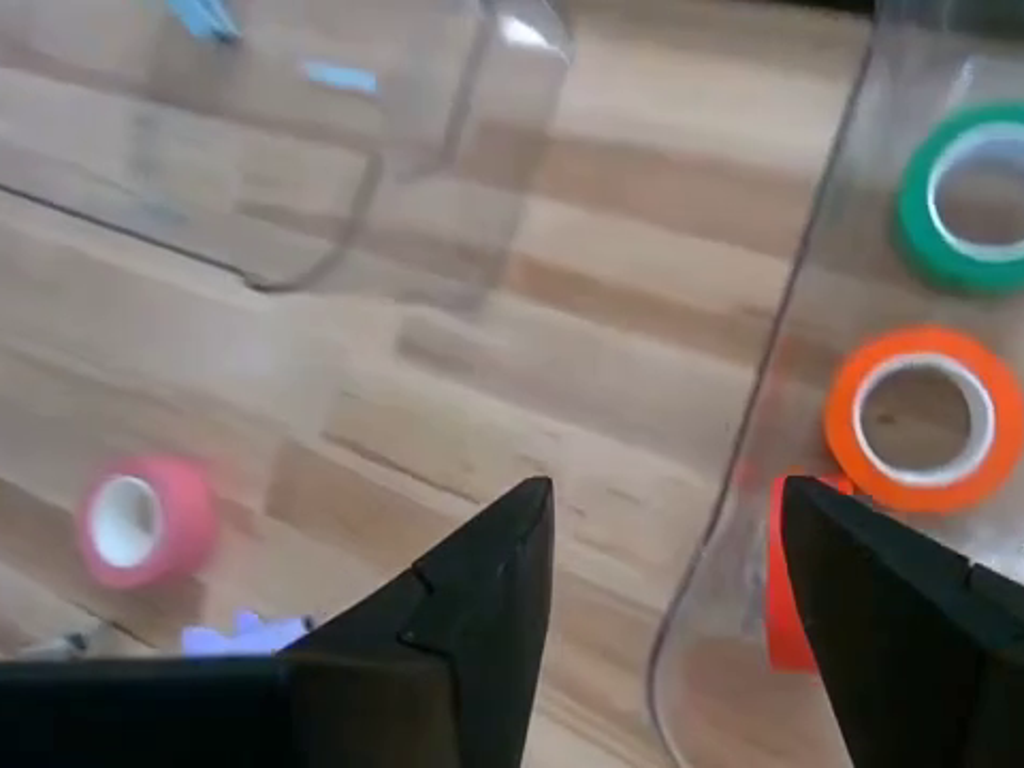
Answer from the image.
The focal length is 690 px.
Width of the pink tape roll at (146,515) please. About 6.7 cm.
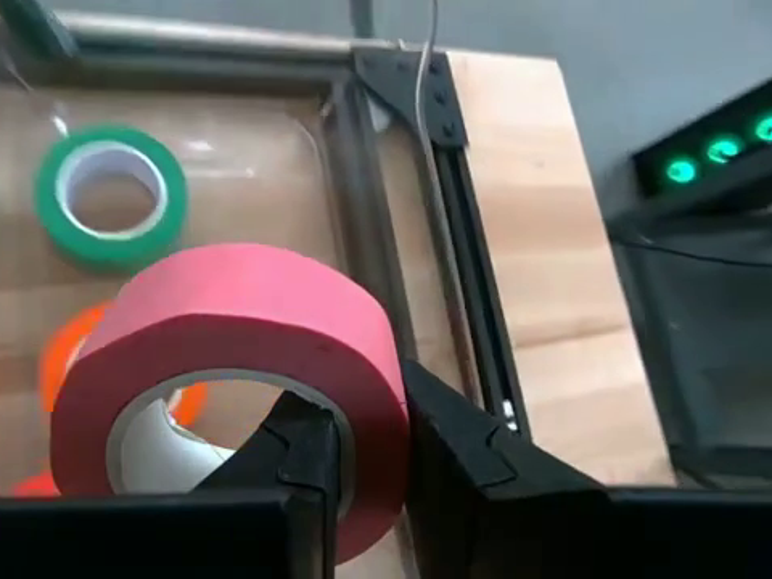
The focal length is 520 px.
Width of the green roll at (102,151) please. About 6.0 cm.
